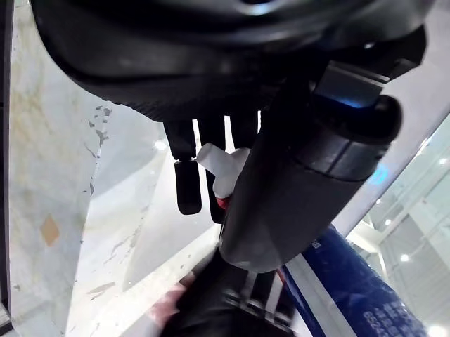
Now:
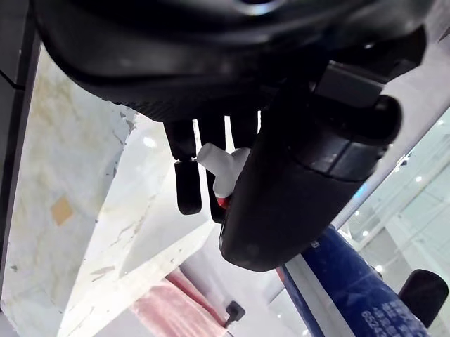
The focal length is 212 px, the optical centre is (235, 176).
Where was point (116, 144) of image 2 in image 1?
[89, 157]
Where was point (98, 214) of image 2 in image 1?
[82, 234]
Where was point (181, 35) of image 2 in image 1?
on the gripper
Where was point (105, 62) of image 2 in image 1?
on the gripper
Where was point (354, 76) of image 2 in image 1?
on the gripper
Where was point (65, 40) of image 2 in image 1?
on the gripper
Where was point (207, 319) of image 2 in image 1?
hidden
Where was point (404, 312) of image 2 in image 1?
on the gripper
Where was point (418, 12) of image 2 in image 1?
on the gripper
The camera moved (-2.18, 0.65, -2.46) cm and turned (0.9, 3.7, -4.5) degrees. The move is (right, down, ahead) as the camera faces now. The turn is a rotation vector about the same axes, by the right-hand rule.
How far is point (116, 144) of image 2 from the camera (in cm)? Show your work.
Same point in image 1: (89, 157)
Lens distortion: small
Corrected for the turn = (89, 157) rotated by (-0.9, -3.7, 4.5) degrees = (70, 147)
Parallax in x = 70 - 116 = -46 px
Pixels from centre = 70 - 235 = -165 px
Depth = (focal length · move right - pixels from centre · move ahead) / parallax = (212 · (-2.18) - (-165) · (-2.46)) / (-46) = (-462.16 - 405.9) / (-46) = -868.06 / (-46) = 18.9 cm
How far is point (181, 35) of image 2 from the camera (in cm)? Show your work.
Same point in image 1: it moves with the camera, so can't triangulate
Depth by eye ≈ 4.7 cm
